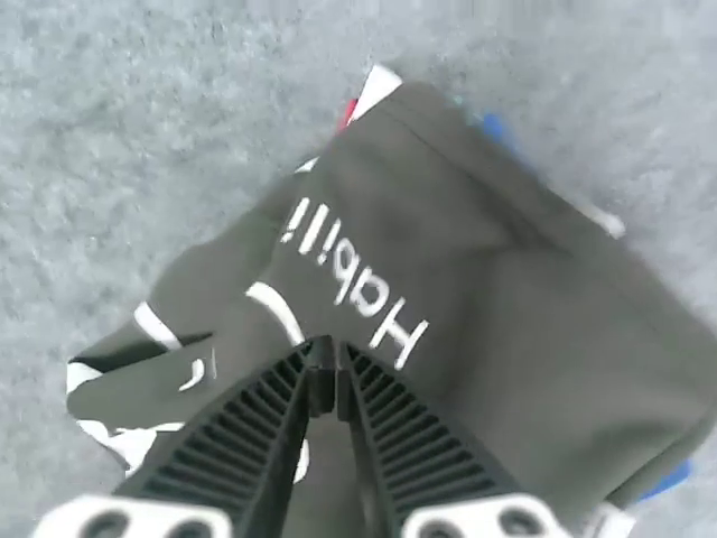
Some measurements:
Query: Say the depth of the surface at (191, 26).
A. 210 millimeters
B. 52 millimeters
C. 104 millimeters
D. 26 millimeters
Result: A. 210 millimeters
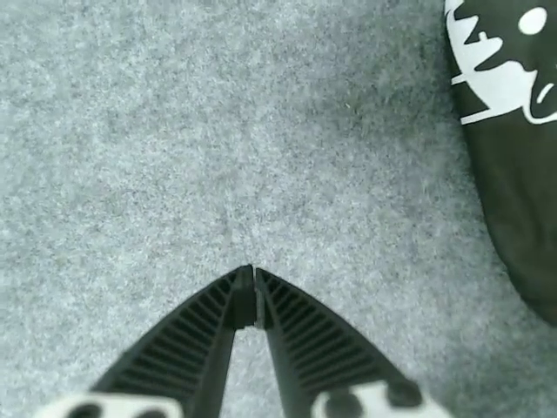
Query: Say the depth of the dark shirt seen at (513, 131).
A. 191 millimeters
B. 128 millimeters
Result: A. 191 millimeters
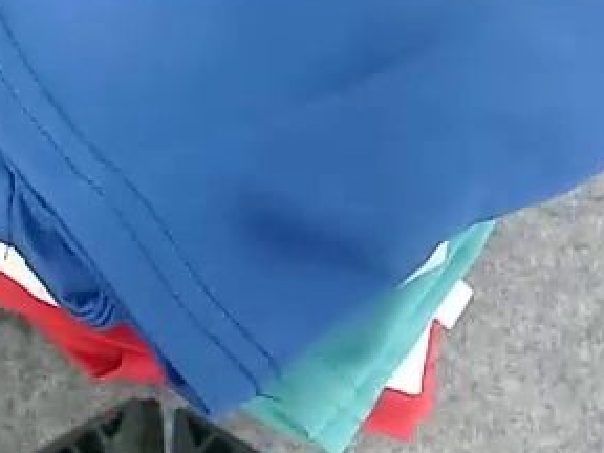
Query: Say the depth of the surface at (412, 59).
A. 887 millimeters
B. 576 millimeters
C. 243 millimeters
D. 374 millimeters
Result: C. 243 millimeters
